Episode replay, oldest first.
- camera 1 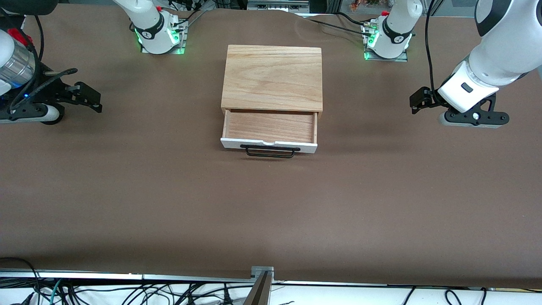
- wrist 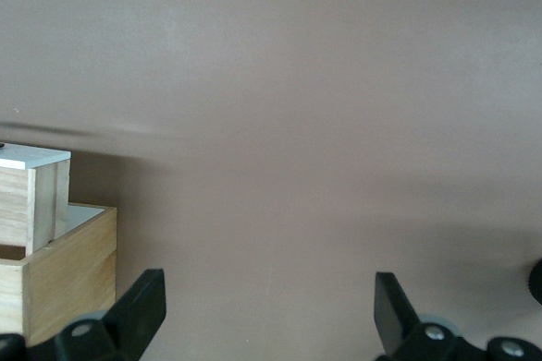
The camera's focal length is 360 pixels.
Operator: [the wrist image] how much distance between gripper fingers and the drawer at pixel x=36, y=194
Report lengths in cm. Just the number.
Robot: 39.2
